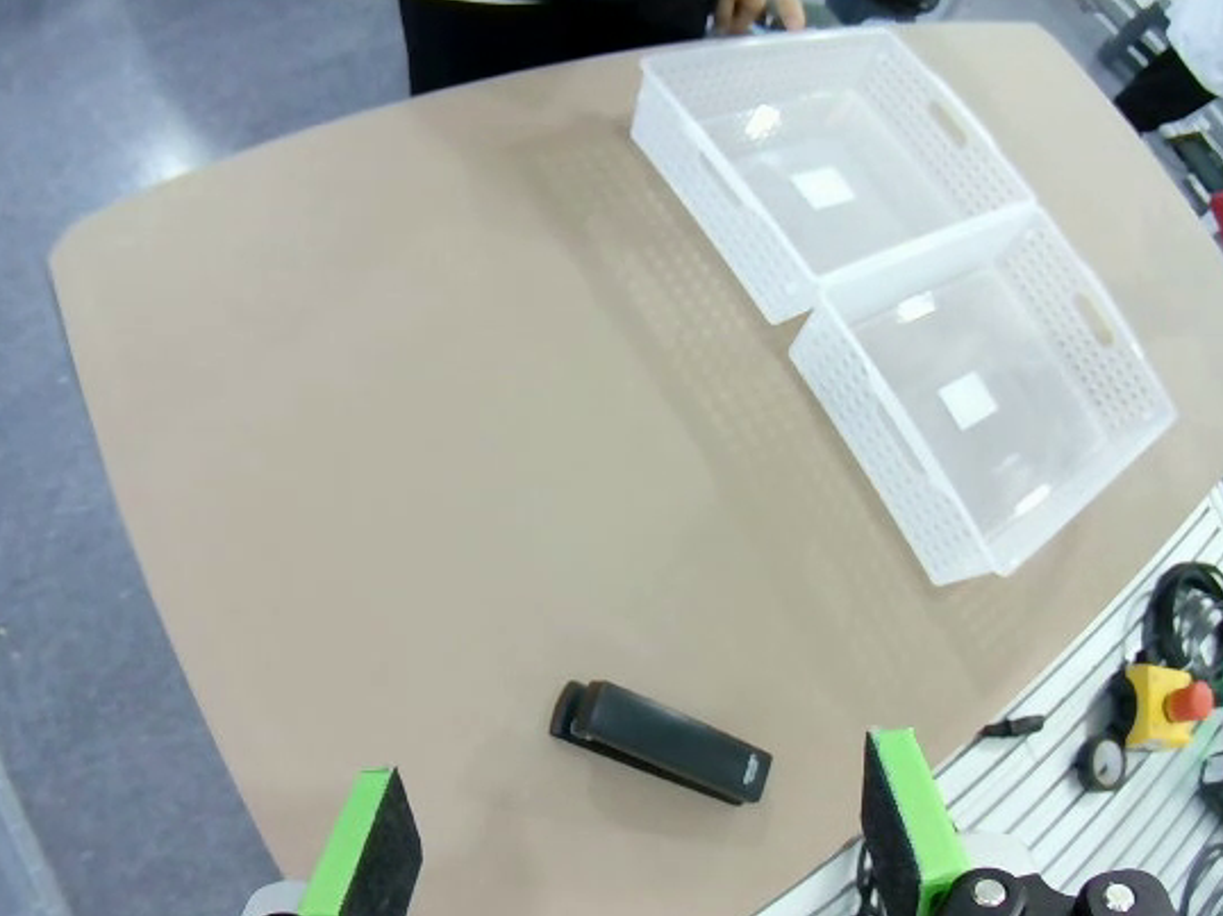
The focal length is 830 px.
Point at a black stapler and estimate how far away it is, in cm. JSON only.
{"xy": [660, 746], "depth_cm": 41.1}
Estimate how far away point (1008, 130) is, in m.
0.716
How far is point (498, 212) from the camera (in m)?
0.543
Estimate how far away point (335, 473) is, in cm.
46.6
